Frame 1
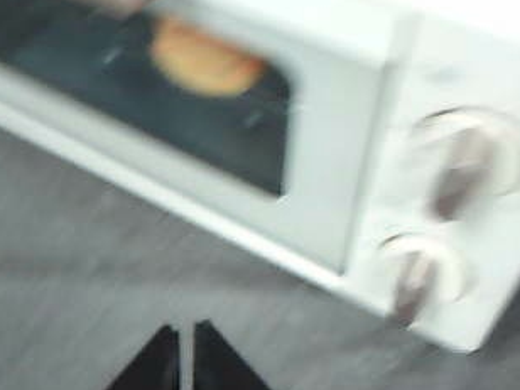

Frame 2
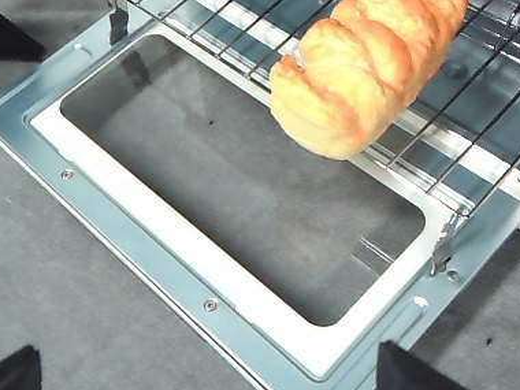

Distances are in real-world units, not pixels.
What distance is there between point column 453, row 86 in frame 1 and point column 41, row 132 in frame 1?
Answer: About 263mm.
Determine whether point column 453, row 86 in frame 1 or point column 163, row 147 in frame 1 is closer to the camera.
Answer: The closer one is point column 453, row 86 in frame 1.
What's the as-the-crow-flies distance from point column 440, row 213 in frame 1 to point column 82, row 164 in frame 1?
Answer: I get 236mm.
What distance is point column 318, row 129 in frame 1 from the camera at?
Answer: Estimated at 286mm.
